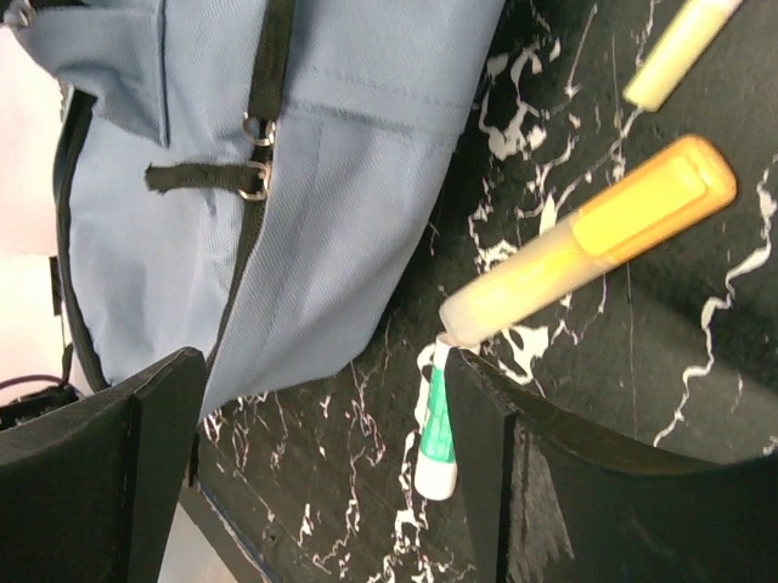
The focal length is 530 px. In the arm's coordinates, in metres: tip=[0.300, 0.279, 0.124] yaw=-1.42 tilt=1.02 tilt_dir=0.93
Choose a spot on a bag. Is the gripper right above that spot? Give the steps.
Bag: pixel (264, 124)
Going straight down, the gripper lands at: (504, 306)
Gap right in the picture ~ -0.033 m
Gap up in the picture ~ 0.066 m
Picture right, in the arm's axes = (cos(yaw), sin(yaw)) = (cos(-1.42), sin(-1.42)) = (0.150, -0.989)
Picture up, in the arm's axes = (-sin(yaw), cos(yaw)) = (0.989, 0.150)
Move = gap right * picture right + gap up * picture up = -0.033 * (0.150, -0.989) + 0.066 * (0.989, 0.150) = (0.060, 0.043) m
Target = tip + move = (0.300, 0.279) + (0.060, 0.043) = (0.360, 0.322) m
Distance to move = sqrt(0.060**2 + 0.043**2) = 0.074 m
Lined up (within 0.02 m)? 0.074 >= 0.02, so no
